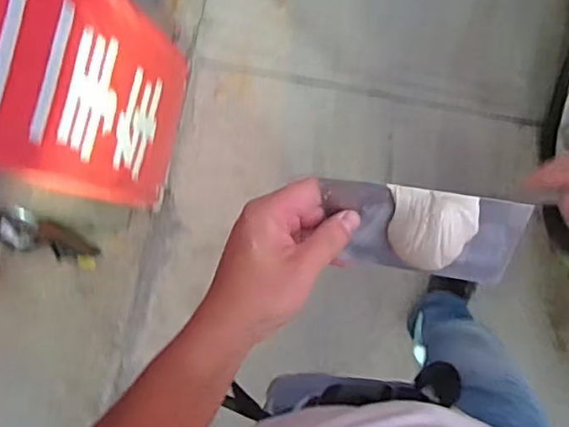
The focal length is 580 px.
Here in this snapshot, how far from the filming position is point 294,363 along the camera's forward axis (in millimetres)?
1538

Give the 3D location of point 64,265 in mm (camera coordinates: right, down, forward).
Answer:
(-648, 152, 1695)

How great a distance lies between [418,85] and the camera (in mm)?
1626

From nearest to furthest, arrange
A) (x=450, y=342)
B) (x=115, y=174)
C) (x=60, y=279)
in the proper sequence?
1. (x=450, y=342)
2. (x=115, y=174)
3. (x=60, y=279)

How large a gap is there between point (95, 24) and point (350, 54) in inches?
29.79

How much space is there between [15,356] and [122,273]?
437 mm

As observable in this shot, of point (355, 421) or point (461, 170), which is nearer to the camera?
point (355, 421)

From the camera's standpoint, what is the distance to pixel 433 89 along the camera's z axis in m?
1.616

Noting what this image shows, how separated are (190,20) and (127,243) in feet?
2.190

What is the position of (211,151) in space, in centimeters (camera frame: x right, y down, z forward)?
(-20.8, -17.5, 164.7)

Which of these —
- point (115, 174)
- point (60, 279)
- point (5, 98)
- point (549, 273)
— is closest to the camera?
point (5, 98)

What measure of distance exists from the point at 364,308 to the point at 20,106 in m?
0.946

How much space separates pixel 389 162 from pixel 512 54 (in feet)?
1.459

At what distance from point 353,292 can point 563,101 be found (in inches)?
27.38

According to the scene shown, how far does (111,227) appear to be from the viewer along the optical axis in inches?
62.81

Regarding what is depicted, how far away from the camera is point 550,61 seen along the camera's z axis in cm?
154.2

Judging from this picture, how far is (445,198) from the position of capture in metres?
0.388

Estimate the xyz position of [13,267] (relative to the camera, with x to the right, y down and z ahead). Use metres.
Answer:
(-0.809, 0.162, 1.717)

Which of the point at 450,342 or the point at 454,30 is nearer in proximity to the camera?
the point at 450,342

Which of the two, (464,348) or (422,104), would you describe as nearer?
(464,348)

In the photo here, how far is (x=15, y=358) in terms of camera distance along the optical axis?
1.713 metres

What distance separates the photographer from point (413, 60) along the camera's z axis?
1.638m

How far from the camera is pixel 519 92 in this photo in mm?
1566
